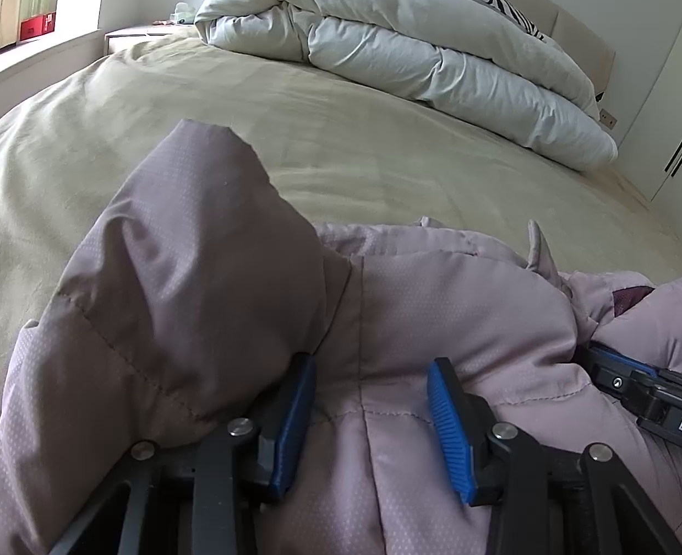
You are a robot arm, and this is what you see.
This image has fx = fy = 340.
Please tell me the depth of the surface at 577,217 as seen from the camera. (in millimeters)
approximately 402 millimeters
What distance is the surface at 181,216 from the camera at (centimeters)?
approximately 8.5 centimeters
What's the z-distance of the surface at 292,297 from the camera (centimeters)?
approximately 10.6 centimeters
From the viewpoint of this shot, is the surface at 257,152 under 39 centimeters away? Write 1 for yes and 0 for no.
1
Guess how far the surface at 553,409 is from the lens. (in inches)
approximately 3.9 inches
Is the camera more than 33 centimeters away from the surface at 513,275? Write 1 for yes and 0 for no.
0
